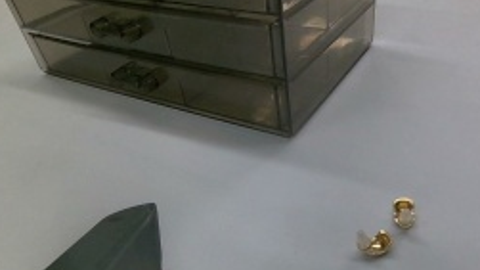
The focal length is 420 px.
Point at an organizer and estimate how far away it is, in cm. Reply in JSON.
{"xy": [232, 45], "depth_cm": 21.8}
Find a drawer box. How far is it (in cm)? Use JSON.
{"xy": [270, 104], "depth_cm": 23.2}
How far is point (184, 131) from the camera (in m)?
0.259
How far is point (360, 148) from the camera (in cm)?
23.2
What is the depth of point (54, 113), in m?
0.289
